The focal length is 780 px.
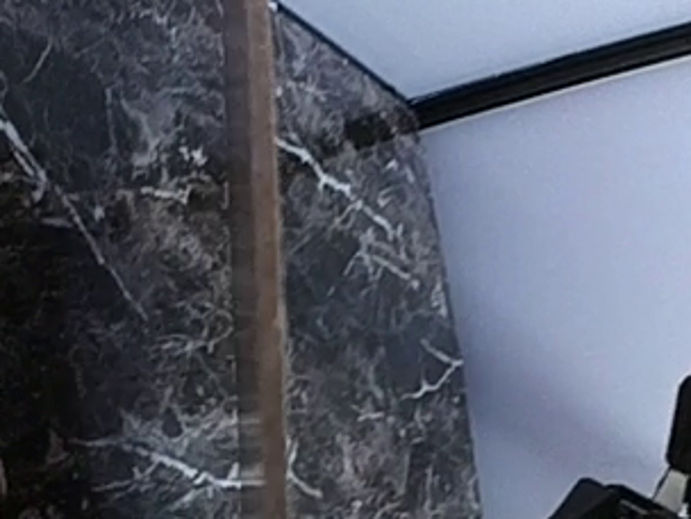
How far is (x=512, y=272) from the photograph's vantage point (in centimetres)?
92.2

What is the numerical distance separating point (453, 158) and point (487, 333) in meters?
0.22

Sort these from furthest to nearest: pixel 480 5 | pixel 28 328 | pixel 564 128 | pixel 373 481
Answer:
pixel 564 128
pixel 480 5
pixel 373 481
pixel 28 328

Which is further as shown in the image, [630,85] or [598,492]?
[630,85]

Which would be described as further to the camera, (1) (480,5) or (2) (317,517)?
(1) (480,5)

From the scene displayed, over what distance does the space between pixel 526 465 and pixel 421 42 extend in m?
0.49

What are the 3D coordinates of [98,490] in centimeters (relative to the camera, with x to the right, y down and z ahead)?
(-11.4, 10.7, 33.8)

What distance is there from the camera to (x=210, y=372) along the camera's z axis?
0.44 meters

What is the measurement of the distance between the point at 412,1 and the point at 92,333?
0.50m

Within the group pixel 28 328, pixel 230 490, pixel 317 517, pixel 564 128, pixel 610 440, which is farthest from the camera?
pixel 564 128

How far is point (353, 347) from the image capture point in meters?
0.62

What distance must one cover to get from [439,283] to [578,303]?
17.7cm

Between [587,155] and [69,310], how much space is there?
70.9cm

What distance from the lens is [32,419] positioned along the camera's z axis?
1.033 feet

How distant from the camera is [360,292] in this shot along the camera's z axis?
65.2cm

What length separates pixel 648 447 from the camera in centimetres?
82.4

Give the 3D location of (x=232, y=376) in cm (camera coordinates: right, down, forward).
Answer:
(-6.7, 7.0, 45.7)

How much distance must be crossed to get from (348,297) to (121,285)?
0.27 m

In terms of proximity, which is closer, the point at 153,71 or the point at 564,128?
the point at 153,71

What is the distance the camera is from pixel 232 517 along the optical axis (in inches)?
16.70

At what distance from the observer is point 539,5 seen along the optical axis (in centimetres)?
77.3

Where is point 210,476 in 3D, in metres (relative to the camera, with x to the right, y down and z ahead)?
(-0.074, 0.120, 0.415)

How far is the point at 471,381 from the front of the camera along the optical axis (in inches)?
36.19
